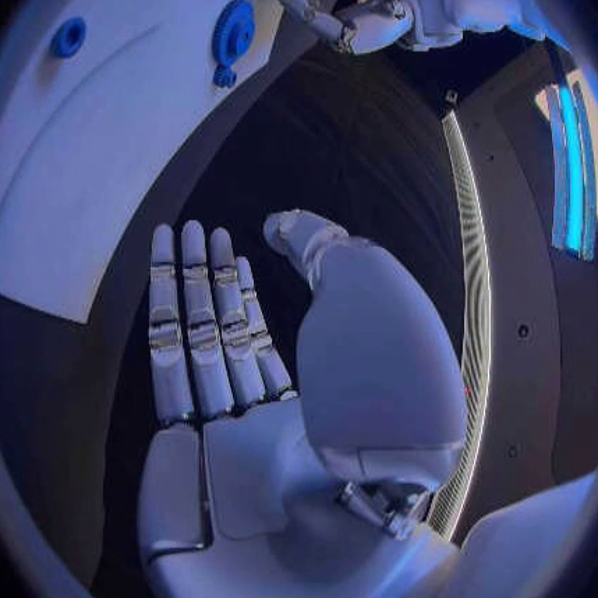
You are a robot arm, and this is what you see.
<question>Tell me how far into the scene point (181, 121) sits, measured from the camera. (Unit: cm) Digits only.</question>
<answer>12.6</answer>
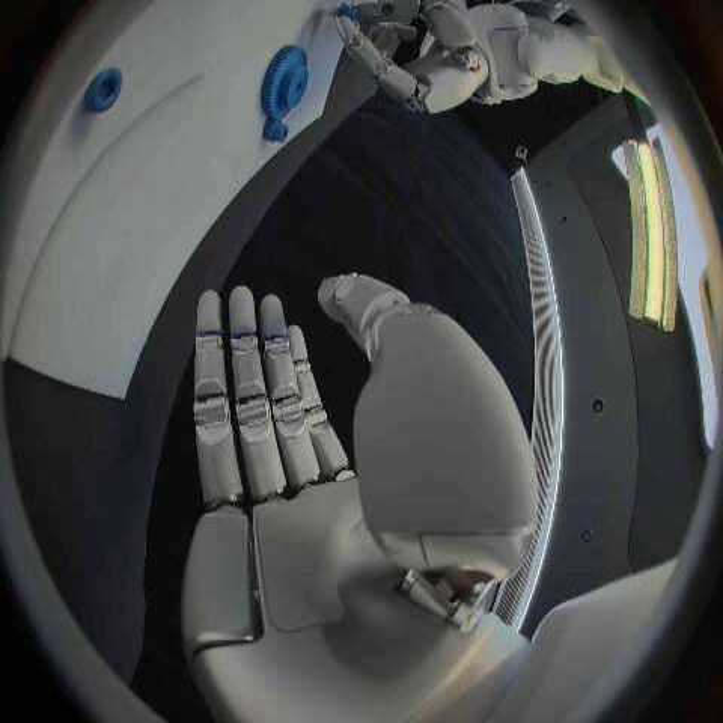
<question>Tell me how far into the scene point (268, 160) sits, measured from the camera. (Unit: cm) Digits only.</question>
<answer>17.3</answer>
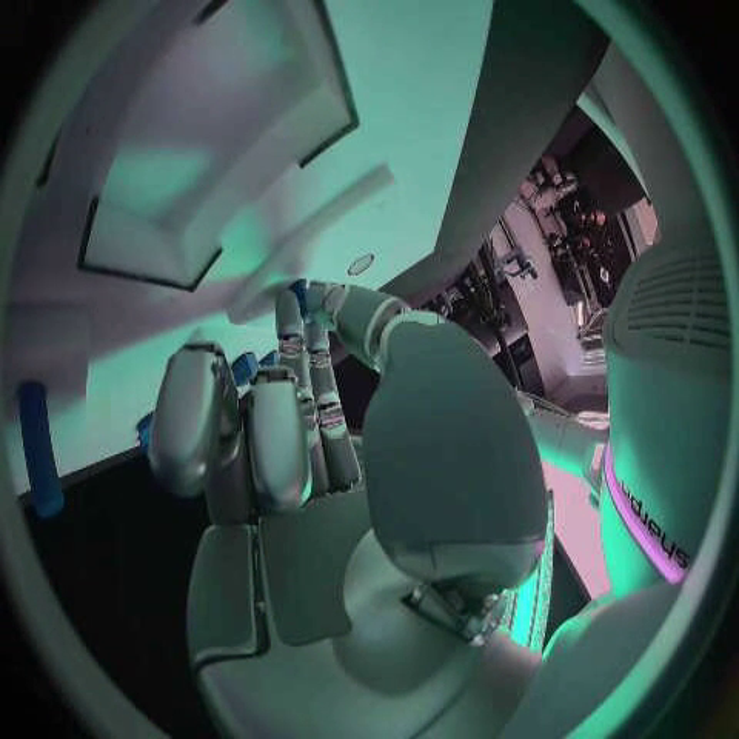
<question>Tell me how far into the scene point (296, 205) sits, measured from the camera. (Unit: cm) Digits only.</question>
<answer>7.5</answer>
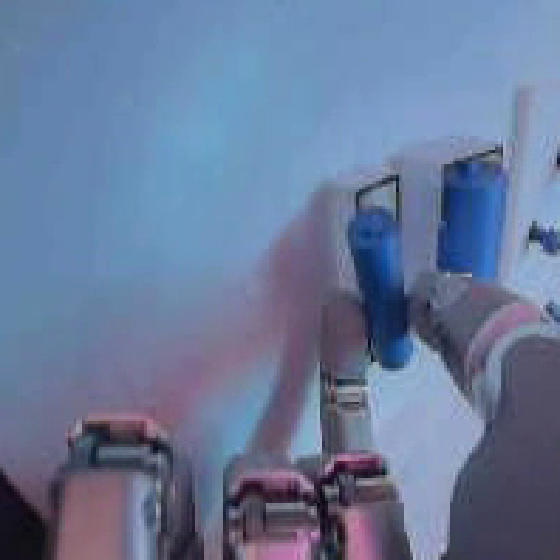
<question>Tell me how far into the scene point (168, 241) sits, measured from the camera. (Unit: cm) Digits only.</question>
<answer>10.8</answer>
